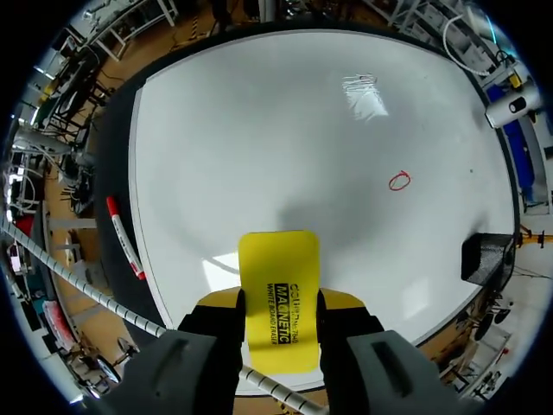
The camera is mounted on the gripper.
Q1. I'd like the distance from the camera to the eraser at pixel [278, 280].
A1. 10.8 centimeters

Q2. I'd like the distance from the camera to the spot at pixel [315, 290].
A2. 10.6 centimeters

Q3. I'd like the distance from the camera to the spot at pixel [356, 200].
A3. 19.0 centimeters

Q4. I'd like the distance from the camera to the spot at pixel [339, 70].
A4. 19.9 centimeters

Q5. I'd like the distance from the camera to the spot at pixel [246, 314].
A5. 10.4 centimeters

